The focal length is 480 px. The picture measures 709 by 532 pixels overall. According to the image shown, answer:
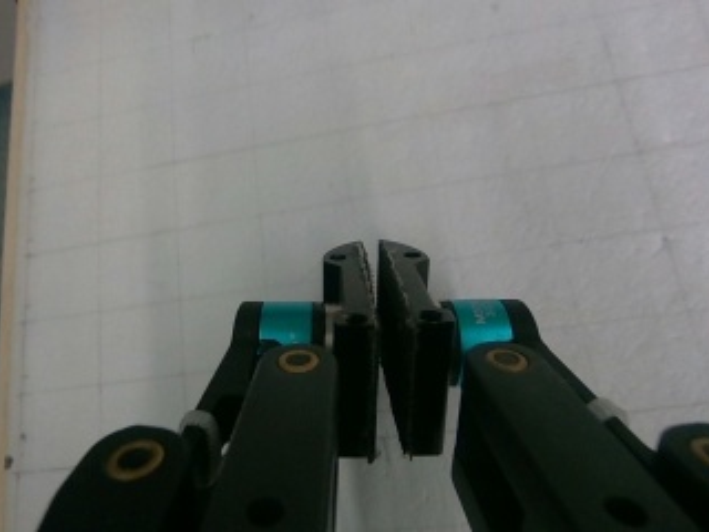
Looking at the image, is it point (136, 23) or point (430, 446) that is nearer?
point (430, 446)

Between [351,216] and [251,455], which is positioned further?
[351,216]

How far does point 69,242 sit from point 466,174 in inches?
4.39

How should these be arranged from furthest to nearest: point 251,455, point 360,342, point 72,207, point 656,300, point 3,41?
point 3,41
point 72,207
point 656,300
point 360,342
point 251,455

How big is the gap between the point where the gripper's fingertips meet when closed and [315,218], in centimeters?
2.6

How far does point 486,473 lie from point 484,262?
6.2 centimetres

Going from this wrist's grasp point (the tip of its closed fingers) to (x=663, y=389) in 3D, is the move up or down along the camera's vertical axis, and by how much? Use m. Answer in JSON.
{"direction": "down", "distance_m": 0.020}

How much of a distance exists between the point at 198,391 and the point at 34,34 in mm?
133

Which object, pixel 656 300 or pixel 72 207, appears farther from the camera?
pixel 72 207

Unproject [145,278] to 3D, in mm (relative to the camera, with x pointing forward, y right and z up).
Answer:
(127, -57, -3)

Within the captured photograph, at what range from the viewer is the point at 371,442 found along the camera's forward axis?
0.079 metres

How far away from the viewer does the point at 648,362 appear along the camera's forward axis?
0.363 ft

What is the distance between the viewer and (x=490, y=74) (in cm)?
13.1

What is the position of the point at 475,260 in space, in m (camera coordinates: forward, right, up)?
(0.120, 0.029, 0.001)

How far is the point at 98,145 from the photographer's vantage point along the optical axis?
139 millimetres

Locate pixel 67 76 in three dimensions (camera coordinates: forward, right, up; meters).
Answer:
(0.146, -0.091, 0.060)

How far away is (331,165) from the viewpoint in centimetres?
13.0

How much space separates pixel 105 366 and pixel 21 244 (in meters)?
0.047

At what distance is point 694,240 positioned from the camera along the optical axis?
11.6 centimetres

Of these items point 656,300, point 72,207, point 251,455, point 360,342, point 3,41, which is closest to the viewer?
point 251,455

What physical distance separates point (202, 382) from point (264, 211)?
47 mm

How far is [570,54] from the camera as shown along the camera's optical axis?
130 mm

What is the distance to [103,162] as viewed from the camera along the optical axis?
13.7cm

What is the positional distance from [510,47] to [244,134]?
7.6 centimetres

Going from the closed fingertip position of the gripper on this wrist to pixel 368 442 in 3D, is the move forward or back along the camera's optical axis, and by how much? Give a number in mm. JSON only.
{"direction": "back", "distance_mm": 34}

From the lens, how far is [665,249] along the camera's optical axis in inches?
4.57

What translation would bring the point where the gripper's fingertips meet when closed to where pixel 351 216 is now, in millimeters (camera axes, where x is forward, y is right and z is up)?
(13, -2, 19)
